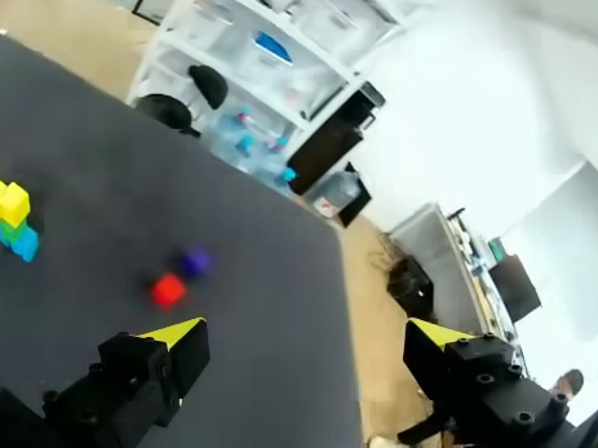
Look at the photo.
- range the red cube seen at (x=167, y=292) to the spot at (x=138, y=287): 0.05 meters
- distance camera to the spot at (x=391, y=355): 1.78 meters
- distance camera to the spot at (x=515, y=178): 2.11 meters
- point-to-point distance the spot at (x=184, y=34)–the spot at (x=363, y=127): 1.41 meters
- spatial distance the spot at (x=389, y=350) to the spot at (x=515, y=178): 2.12 meters
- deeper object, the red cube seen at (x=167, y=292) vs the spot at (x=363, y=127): the spot at (x=363, y=127)
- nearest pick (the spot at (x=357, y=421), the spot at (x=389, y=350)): the spot at (x=357, y=421)
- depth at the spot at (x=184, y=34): 1.17 meters
